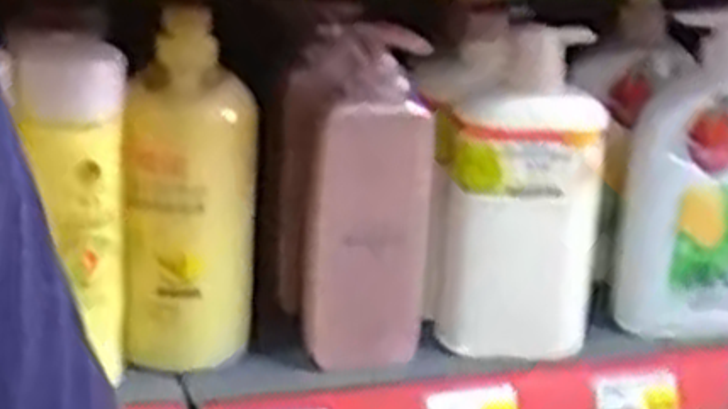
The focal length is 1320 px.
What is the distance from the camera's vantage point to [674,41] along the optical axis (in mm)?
994

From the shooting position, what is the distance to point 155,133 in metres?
0.809

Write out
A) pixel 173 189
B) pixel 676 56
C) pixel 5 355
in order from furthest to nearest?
pixel 676 56
pixel 173 189
pixel 5 355

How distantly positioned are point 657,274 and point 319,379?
29.1 cm

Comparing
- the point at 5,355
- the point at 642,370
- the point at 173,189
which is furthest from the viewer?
the point at 642,370

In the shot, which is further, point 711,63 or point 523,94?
point 711,63

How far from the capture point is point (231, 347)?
2.729 feet

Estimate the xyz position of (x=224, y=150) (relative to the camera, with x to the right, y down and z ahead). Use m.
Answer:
(-0.087, -0.034, 0.828)

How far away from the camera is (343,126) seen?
0.836m

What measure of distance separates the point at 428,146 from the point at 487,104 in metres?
0.050

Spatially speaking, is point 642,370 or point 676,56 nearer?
point 642,370

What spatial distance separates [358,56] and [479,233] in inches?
5.66

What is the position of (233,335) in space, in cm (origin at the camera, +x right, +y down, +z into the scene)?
(-8.1, 8.1, 83.2)

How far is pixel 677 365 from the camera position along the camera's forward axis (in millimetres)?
922

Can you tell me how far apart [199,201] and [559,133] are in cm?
23.4

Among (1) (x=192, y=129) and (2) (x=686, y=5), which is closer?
(1) (x=192, y=129)

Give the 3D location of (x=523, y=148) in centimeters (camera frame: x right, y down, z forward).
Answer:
(10.4, -3.6, 85.2)

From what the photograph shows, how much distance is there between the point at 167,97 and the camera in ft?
2.701

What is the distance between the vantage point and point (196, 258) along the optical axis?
2.683 feet

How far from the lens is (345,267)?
0.830 metres

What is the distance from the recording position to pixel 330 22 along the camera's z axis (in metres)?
0.914

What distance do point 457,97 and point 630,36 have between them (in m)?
0.225

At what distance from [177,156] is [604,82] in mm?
411
